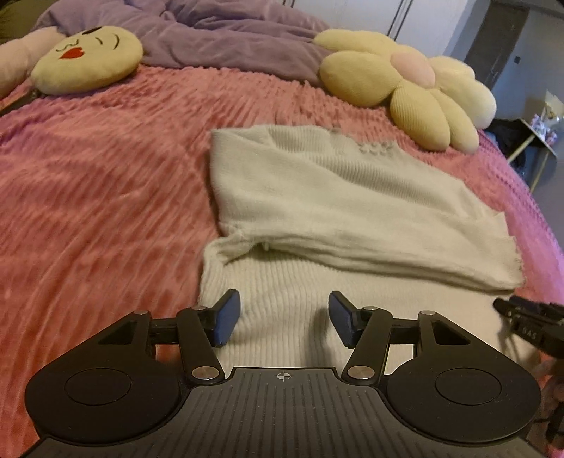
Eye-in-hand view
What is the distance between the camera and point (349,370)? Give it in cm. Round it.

I'd say 6 centimetres.

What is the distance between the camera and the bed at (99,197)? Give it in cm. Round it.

I'd say 20 centimetres.

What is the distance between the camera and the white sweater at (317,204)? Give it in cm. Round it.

I'd say 24 centimetres.

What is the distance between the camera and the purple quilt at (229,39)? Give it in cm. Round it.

I'd say 47 centimetres.

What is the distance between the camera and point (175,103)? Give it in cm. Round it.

I'd say 33 centimetres.

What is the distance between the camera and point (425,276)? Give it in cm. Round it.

I'd say 22 centimetres.

